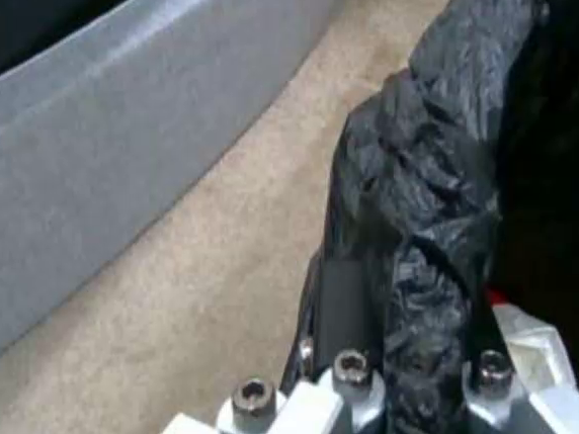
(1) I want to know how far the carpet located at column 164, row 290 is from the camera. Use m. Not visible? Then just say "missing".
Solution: 0.559 m.
